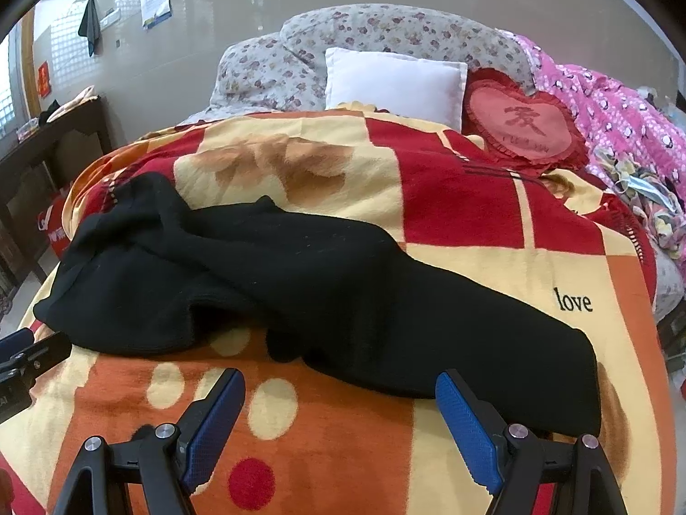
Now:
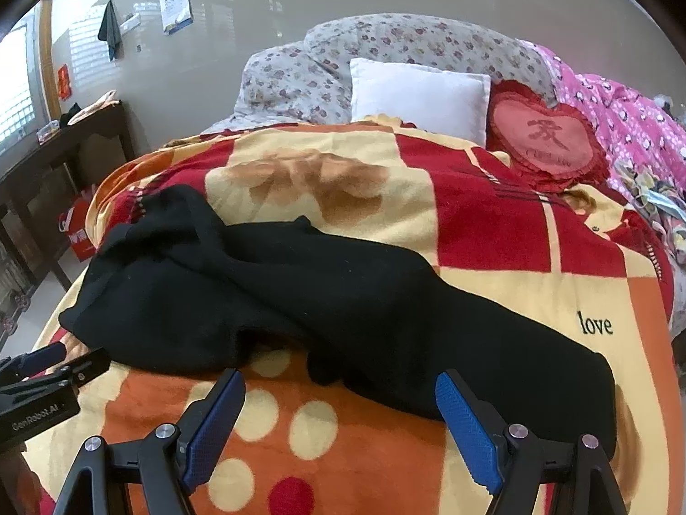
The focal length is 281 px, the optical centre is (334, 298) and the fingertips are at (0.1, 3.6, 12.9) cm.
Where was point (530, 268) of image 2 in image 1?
[501, 244]
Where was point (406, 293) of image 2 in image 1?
[368, 268]
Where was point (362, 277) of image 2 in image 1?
[320, 251]
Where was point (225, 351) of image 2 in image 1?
[184, 332]
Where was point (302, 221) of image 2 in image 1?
[265, 201]
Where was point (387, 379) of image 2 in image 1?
[348, 356]
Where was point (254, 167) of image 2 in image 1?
[221, 152]
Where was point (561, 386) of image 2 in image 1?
[538, 362]
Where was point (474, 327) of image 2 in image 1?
[440, 300]
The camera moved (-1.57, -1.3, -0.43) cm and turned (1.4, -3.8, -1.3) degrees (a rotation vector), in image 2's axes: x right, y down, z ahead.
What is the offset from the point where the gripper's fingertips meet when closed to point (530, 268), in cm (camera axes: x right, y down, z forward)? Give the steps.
In image 1: (501, 244)
Lens distortion: too large to triangulate
Depth by eye ≈ 23.3 cm
Right of the camera ≈ 19.7 cm
Down from the camera ≈ -3.0 cm
Offset = (right, down, depth) - fingertips = (19.7, -3.0, 23.3) - (0.1, 3.6, 12.9) = (19.6, -6.6, 10.4) cm
Between the fingers? no
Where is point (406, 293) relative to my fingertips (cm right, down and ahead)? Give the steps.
In image 1: (368, 268)
Lens distortion: too large to triangulate
Depth by eye ≈ 18.5 cm
Right of the camera = (x - centre x) × depth / focal length = (406 - 334) × 18.5 / 281 = 4.7 cm
Down from the camera = (y - centre y) × depth / focal length = (293 - 298) × 18.5 / 281 = -0.3 cm
Offset = (right, down, depth) - fingertips = (4.7, -0.3, 18.5) - (0.1, 3.6, 12.9) = (4.6, -3.9, 5.6) cm
Between the fingers? no
